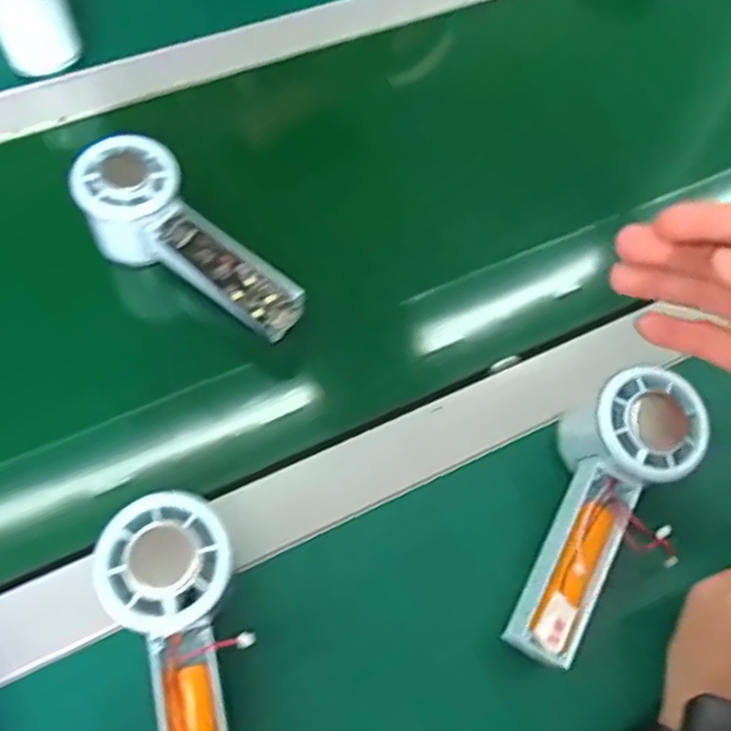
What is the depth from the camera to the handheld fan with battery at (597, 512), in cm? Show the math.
Edges: (678, 373), (505, 643)
Physical size across the line of sight ≈ 16.0 cm
Size in the image = √((678 - 505)² + (643 - 373)²) = 321 px
Focal length ≈ 720 px
Depth = focal length × physical size / size in the image = 720 × 16.0 / 321 = 35.9 cm
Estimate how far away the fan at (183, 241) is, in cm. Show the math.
Edges: (91, 145), (277, 342)
Physical size across the line of sight ≈ 16.0 cm
Size in the image = √((277 - 91)² + (342 - 145)²) = 271 px
Depth = focal length × physical size / size in the image = 720 × 16.0 / 271 = 42.5 cm
